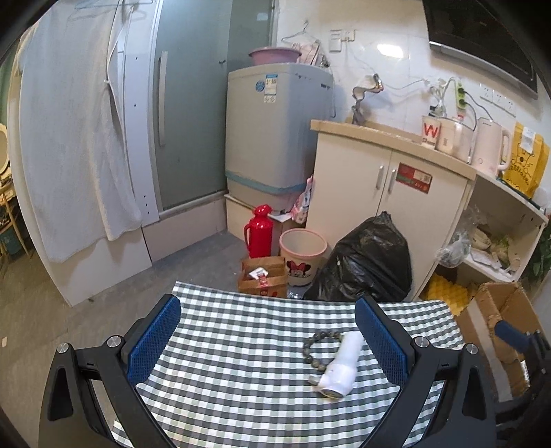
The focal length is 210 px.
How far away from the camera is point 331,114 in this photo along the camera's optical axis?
1.05 metres

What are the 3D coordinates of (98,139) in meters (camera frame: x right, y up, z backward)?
(-0.707, 0.408, -0.606)

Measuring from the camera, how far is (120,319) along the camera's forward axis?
80.9 centimetres

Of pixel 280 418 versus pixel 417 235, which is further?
pixel 417 235

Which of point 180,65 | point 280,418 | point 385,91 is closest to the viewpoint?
point 280,418

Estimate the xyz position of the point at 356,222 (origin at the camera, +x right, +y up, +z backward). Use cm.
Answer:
(41.0, 6.5, -91.4)

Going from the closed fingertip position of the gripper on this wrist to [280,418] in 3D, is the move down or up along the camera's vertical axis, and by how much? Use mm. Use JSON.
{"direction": "down", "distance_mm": 190}

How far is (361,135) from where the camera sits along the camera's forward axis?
28.67 inches

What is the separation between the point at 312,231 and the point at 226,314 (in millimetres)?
852

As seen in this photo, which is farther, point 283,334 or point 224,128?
point 224,128

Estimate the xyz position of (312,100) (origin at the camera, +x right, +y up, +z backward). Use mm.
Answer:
(224, 681, -889)

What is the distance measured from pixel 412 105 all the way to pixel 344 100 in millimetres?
433

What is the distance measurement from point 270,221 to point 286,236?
0.375 ft

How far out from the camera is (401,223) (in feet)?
2.50

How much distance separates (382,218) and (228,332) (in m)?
0.72

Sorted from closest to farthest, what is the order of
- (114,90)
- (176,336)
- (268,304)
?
(176,336) < (268,304) < (114,90)

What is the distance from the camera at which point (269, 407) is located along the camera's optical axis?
0.670ft

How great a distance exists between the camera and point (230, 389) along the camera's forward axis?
0.735 feet

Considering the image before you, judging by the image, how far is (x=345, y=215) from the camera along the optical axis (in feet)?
3.09

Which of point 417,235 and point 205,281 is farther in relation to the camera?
point 205,281

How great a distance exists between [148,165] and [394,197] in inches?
45.45

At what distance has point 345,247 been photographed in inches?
33.59

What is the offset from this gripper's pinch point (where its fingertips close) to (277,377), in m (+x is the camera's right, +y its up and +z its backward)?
(0.014, -0.156, -0.112)

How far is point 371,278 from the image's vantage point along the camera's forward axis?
763 mm

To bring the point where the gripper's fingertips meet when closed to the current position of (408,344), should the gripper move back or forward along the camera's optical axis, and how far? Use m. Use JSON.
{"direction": "back", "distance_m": 0.066}

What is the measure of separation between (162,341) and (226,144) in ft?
4.09

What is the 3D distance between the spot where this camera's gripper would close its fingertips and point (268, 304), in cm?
23.7
